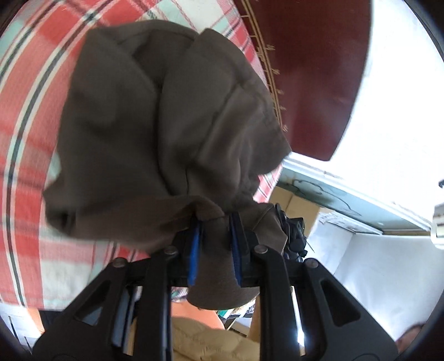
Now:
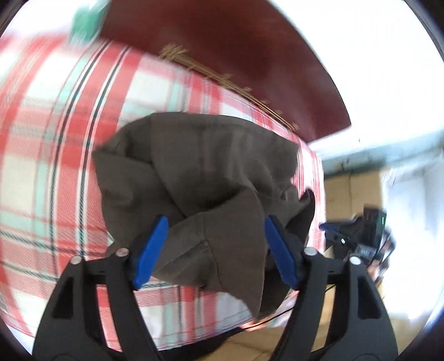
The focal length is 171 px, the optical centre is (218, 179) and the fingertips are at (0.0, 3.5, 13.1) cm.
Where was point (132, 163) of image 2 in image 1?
[135, 71]
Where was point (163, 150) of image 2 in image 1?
[191, 76]
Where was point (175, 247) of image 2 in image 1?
[152, 210]
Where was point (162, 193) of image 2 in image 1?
[148, 129]
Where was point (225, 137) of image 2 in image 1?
[249, 105]
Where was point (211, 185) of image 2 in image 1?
[209, 149]
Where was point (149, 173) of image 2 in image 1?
[150, 97]
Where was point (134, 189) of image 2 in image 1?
[121, 107]
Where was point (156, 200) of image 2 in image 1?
[136, 135]
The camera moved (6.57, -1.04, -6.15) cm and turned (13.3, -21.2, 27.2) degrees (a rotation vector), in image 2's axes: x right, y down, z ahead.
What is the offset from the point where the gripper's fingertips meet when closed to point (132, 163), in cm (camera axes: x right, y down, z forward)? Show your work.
Match in image 1: (135, 71)
Lens distortion: too large to triangulate
Estimated depth ≈ 21.0 cm
Right of the camera ≈ -11.6 cm
Down from the camera ≈ -2.1 cm
Offset = (right, down, depth) − fingertips = (-11.6, -2.1, 21.0) − (0.0, 3.5, 13.1) = (-11.6, -5.6, 7.9) cm
If I closed now, would that point be between the fingertips? no
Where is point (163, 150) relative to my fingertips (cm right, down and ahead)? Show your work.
Match in image 1: (191, 76)
Lens distortion: too large to triangulate
Estimated depth ≈ 23.1 cm
Right of the camera ≈ -7.7 cm
Down from the camera ≈ -4.1 cm
Offset = (right, down, depth) − fingertips = (-7.7, -4.1, 23.1) − (0.0, 3.5, 13.1) = (-7.7, -7.6, 10.0) cm
If I closed now, would that point be between the fingertips? no
